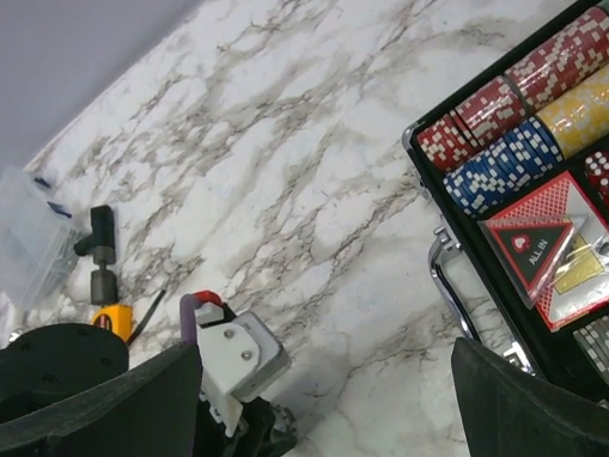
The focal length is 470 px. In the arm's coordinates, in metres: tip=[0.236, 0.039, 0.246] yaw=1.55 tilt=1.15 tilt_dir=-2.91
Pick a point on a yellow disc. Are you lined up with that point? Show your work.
Yellow disc: pixel (588, 113)
Spot straight below the gripper: (492, 373)
Gap right in the picture ≈ 0.085 m
Gap up in the picture ≈ 0.163 m
Picture right, in the arm's axes = (cos(yaw), sin(yaw)) = (cos(1.55), sin(1.55)) = (0.021, 1.000)
Picture up, in the arm's axes = (-sin(yaw), cos(yaw)) = (-1.000, 0.021)
Move = gap right × picture right + gap up × picture up = 0.085 × (0.021, 1.000) + 0.163 × (-1.000, 0.021) = (-0.161, 0.088) m
New position = tip + move = (0.236, 0.039) + (-0.161, 0.088) = (0.075, 0.127) m
Distance to move = √((-0.161)² + 0.088²) = 0.183 m
Lined up (within 0.02 m)? 0.183 ≥ 0.02, so no
